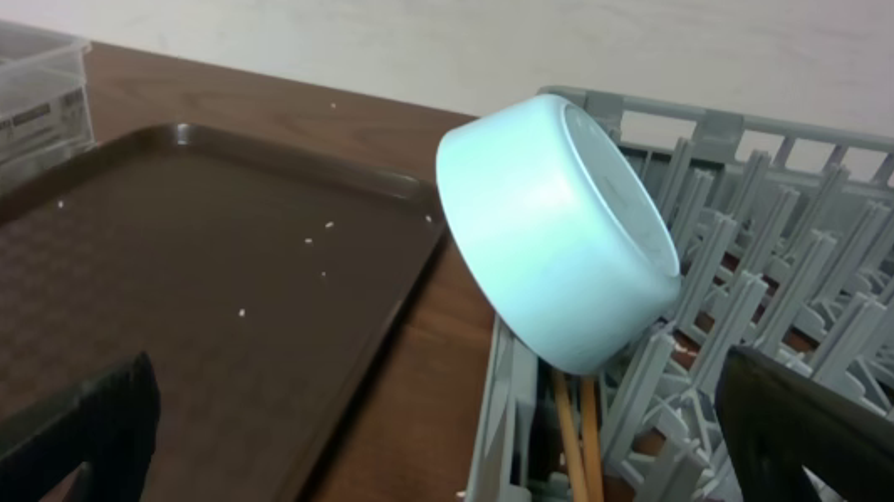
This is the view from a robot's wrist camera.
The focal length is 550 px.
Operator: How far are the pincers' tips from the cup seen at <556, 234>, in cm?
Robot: About 10.2 centimetres straight-line.
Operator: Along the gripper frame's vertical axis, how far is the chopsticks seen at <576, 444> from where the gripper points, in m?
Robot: The gripper should go 0.133 metres down.
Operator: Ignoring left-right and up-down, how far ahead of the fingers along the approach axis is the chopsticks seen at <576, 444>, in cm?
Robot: 10.6 centimetres or so.
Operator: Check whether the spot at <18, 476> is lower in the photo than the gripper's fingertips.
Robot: Yes.
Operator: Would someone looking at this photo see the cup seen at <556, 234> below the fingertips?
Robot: No.
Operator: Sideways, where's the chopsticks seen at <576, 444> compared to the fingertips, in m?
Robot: About 0.061 metres right, I think.
